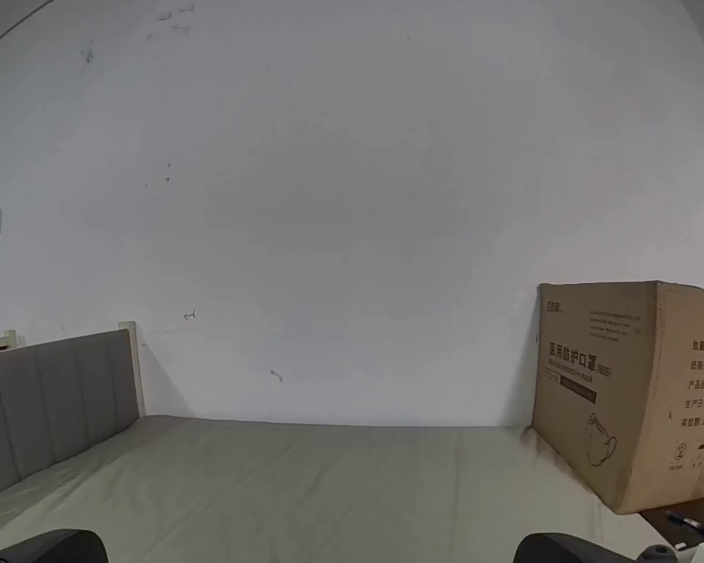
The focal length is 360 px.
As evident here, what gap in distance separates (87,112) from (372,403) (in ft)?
6.063

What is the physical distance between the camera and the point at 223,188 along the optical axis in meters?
1.265

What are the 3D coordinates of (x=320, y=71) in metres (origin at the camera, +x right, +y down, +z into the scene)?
(-0.098, -0.819, 1.263)

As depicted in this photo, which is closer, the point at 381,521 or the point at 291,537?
the point at 291,537

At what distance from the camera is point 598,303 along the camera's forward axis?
78.8cm

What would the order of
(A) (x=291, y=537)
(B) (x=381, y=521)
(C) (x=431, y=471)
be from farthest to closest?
(C) (x=431, y=471) > (B) (x=381, y=521) > (A) (x=291, y=537)

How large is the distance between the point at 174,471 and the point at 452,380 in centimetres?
92.0

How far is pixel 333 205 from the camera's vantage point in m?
1.232

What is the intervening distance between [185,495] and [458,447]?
0.766m

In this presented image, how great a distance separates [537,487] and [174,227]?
144.6 centimetres

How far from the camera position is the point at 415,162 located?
1.219m

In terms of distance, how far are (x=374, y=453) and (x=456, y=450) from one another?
24.1cm

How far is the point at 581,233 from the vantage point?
116.2 centimetres

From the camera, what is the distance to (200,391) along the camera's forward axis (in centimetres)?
123.0

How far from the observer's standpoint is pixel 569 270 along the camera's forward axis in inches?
45.65

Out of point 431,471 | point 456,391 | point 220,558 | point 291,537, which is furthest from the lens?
point 456,391

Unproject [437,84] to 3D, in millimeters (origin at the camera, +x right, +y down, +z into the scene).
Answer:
(325, -748, 1228)

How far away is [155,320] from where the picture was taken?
1257 mm

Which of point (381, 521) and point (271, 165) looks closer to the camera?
point (381, 521)

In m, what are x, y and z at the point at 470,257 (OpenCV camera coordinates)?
(0.399, -0.092, 1.190)

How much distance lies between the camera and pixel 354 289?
1.212 meters

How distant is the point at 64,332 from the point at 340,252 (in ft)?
4.247
